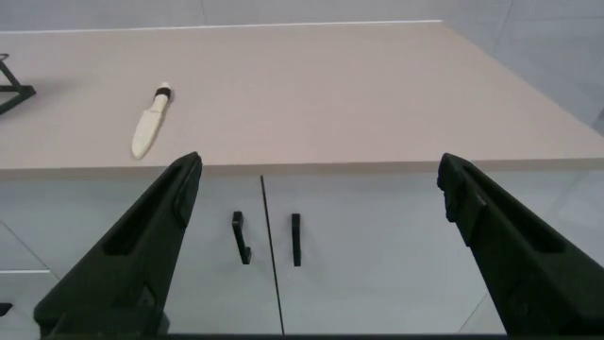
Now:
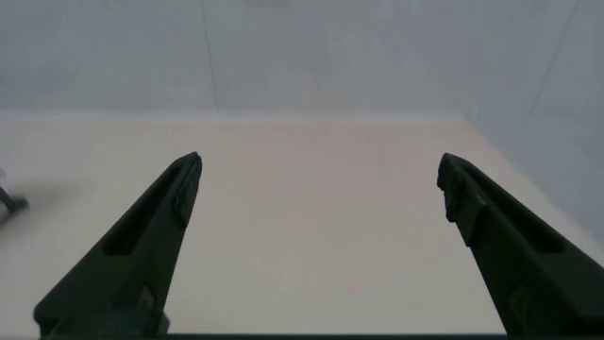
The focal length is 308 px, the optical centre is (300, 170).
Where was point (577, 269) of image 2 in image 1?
on the gripper
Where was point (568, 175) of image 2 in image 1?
[532, 80]
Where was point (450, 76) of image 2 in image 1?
out of view
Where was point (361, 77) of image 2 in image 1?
out of view
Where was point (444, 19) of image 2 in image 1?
out of view
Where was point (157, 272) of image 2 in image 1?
on the gripper
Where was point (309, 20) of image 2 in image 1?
out of view
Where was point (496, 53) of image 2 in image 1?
out of view
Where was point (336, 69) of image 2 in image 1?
out of view
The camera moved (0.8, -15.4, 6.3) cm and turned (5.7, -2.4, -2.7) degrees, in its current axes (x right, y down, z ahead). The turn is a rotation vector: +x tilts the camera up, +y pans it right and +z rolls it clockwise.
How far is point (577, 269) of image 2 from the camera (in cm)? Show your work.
Match in image 1: it moves with the camera, so can't triangulate
Depth by eye ≈ 7.0 cm
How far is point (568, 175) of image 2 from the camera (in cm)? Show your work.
Match in image 1: (532, 80)
Lens distortion: small
With the camera's turn undone = (532, 80) rotated by (-5.7, 2.4, 2.7) degrees = (551, 121)
Shift in y = 121 - 175 = -54 px
Pixels from centre = 121 - 170 = -49 px
Depth = (focal length × move down - pixels from centre × move ahead) / shift = (308 × (-15.4) - (-49) × 6.3) / (-54) = (-4743.2 - (-308.7)) / (-54) = -4434.5 / (-54) = 82.1 cm
